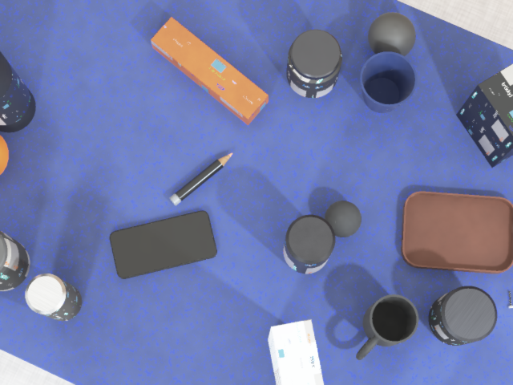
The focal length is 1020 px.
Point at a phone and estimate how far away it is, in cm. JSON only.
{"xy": [163, 245], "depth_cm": 146.2}
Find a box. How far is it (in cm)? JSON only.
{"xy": [209, 70], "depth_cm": 148.2}
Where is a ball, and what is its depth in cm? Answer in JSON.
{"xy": [392, 34], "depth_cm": 146.0}
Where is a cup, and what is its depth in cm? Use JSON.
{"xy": [387, 81], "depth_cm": 151.4}
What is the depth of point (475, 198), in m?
1.48
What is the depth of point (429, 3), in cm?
228.1
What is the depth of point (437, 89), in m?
1.52
